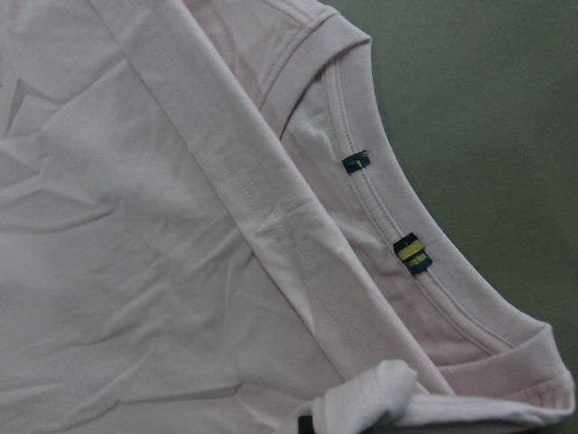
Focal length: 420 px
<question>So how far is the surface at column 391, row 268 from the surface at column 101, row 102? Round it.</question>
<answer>18 centimeters</answer>
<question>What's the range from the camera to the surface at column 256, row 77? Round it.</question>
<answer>21 centimeters</answer>
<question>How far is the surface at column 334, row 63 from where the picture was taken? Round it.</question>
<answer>21 centimeters</answer>
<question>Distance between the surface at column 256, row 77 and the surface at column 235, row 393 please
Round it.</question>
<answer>16 centimeters</answer>
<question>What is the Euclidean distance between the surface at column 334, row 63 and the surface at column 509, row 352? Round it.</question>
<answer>16 centimeters</answer>
